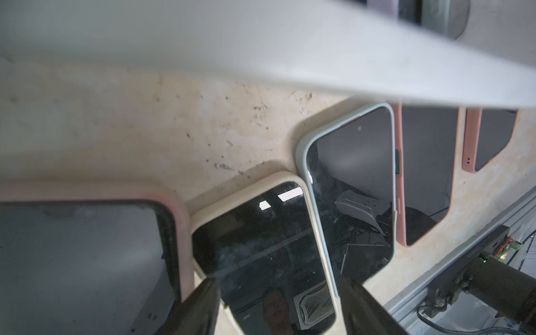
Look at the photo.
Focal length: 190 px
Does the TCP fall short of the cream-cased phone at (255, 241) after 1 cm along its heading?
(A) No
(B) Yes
(B) Yes
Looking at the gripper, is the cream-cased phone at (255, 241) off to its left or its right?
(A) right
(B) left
(B) left
